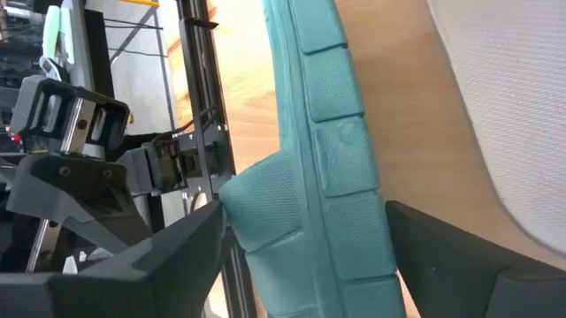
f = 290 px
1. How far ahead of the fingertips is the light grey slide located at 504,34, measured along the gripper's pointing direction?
0.6 in
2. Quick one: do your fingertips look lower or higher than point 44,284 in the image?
higher
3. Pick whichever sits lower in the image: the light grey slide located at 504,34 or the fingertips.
the fingertips
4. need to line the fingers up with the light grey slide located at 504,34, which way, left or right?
right
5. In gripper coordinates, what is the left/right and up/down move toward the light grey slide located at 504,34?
right by 2.8 in; up by 2.5 in
